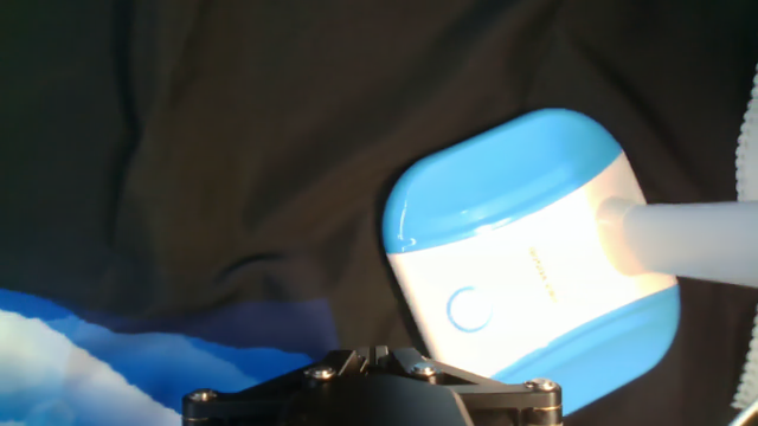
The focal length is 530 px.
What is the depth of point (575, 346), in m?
0.304
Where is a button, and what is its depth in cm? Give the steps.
Position in the image: (469, 303)
Edge pixels: (454, 294), (485, 325)
Apparent span = √((485 - 454)² + (325 - 294)²) = 44 px
Physical span ≈ 2.4 cm
Depth = focal length · physical span / apparent span = 530 · 2.4 / 44 = 28.9 cm
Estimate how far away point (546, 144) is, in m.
0.310
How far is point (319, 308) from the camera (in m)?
0.312
